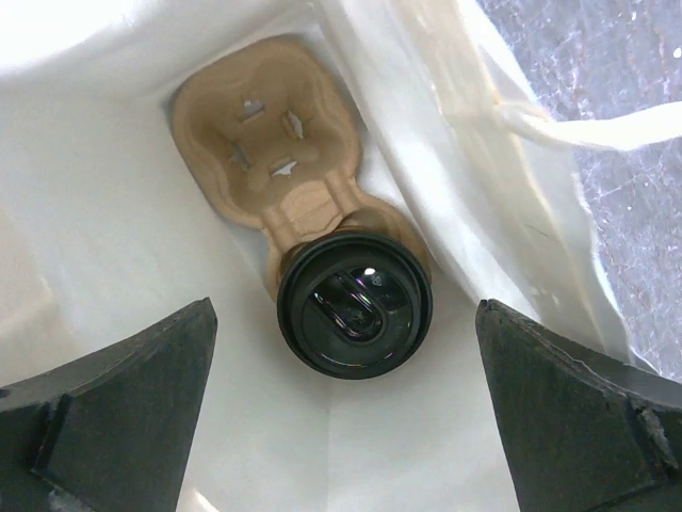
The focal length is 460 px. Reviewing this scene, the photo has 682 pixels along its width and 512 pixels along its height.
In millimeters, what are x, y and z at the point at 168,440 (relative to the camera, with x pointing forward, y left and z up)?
(112, 42, -44)

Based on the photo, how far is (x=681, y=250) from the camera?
1.425 feet

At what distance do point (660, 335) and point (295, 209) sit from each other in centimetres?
39.9

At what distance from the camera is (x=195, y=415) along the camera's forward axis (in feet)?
0.43

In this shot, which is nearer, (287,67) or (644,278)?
(287,67)

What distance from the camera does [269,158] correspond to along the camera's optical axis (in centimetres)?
29.7

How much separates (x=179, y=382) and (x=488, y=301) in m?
0.09

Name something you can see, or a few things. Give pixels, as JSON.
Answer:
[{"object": "brown moulded-pulp carrier", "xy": [263, 117]}]

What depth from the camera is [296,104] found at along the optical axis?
0.937 ft

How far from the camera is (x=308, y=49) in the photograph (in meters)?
0.28

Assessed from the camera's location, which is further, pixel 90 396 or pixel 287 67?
pixel 287 67

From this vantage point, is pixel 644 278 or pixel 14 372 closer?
pixel 14 372

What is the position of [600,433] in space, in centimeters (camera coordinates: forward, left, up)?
(7.6, -4.4, -3.0)

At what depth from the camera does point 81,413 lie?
7.6cm

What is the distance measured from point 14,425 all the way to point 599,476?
0.09m

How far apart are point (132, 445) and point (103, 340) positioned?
7.4cm

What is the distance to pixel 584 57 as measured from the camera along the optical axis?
14.75 inches

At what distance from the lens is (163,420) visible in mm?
108
